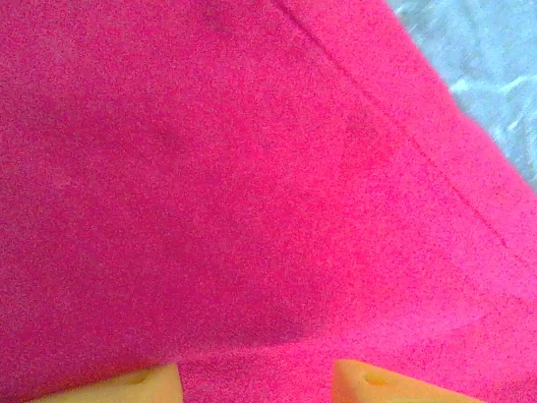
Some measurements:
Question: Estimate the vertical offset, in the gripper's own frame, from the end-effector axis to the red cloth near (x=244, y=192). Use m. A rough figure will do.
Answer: 0.04 m up

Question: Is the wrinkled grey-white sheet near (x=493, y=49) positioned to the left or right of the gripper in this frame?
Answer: Right

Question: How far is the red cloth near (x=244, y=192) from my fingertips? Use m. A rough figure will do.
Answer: 0.05 m

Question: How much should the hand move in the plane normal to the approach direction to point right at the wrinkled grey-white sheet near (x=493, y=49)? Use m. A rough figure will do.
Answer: 0.08 m to the right, 0.07 m up

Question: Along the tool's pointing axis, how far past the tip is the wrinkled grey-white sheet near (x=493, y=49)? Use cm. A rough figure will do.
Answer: 7 cm

